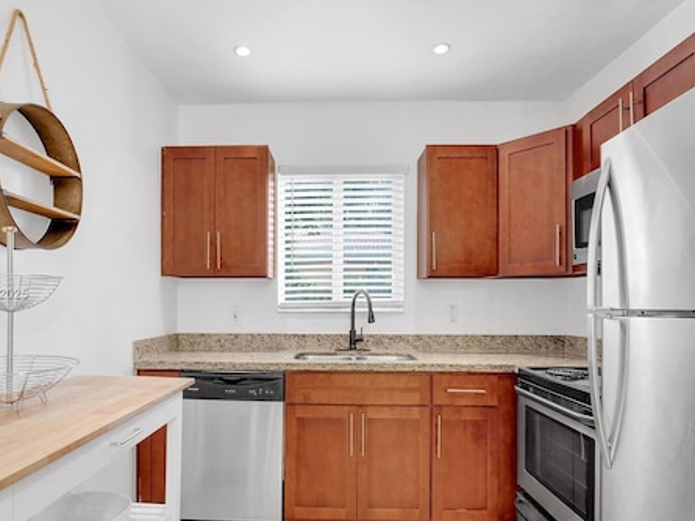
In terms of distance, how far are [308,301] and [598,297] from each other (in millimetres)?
2155

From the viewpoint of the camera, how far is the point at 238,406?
261 cm

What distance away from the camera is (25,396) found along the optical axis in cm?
131

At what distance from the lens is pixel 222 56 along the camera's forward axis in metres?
2.81

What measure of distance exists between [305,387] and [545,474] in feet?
4.16

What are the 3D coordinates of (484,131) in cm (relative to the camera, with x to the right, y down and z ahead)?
(95, -88, 347)

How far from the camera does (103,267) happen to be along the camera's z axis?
7.57ft

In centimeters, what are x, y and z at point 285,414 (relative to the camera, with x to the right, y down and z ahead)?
(-35, 86, 263)

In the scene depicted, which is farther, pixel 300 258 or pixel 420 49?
pixel 300 258

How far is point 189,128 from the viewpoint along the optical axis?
347 cm

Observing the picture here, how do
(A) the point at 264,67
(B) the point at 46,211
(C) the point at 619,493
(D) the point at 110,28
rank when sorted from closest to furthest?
(C) the point at 619,493, (B) the point at 46,211, (D) the point at 110,28, (A) the point at 264,67

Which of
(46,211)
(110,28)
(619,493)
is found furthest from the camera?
(110,28)

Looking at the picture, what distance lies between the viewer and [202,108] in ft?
11.4

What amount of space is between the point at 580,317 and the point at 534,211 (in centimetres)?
79

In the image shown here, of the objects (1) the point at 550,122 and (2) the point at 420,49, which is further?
(1) the point at 550,122

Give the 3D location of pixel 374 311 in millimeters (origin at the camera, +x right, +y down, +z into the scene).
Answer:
(181, 358, 3356)

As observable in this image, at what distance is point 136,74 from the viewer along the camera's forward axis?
9.10 ft

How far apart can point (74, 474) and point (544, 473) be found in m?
2.04

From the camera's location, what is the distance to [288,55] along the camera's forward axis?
2800 mm

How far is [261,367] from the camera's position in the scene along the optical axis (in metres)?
2.65

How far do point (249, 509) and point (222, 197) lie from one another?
1863mm

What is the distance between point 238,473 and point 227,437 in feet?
0.68
